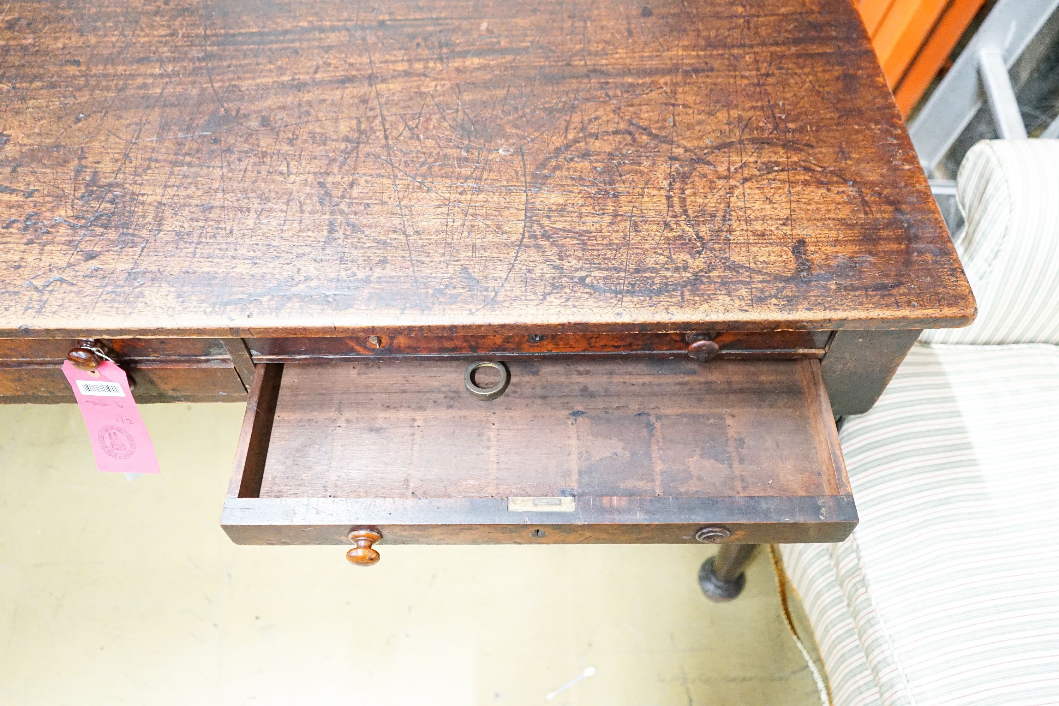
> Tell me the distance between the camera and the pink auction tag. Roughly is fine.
Approximately 100 cm.
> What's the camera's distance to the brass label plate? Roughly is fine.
Around 85 cm.
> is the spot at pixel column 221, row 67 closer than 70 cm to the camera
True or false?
False
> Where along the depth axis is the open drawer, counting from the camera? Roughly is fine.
I'd say 92 cm.
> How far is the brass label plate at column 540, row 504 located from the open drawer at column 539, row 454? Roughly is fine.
Estimated: 8 cm.
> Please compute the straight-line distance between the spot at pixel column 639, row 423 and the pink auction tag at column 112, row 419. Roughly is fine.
My estimate is 55 cm.
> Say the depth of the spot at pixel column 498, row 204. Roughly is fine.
Depth: 92 cm.
